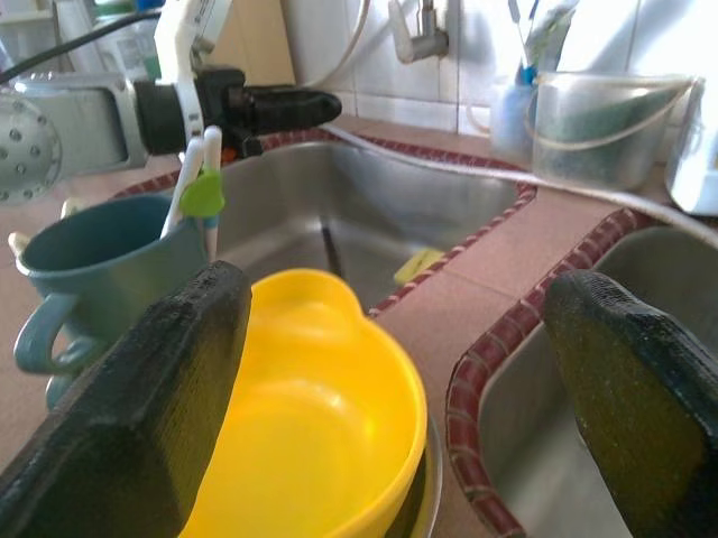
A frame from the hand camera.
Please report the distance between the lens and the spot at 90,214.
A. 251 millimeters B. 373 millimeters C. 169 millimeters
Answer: A.
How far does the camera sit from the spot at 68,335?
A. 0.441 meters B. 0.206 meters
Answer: B.
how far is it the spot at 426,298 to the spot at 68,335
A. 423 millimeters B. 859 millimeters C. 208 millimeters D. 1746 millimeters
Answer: C.
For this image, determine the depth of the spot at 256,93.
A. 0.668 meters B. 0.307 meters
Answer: B.
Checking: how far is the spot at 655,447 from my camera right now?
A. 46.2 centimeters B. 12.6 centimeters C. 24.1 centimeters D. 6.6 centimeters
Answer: D.
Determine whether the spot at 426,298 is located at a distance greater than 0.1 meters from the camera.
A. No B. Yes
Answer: B.
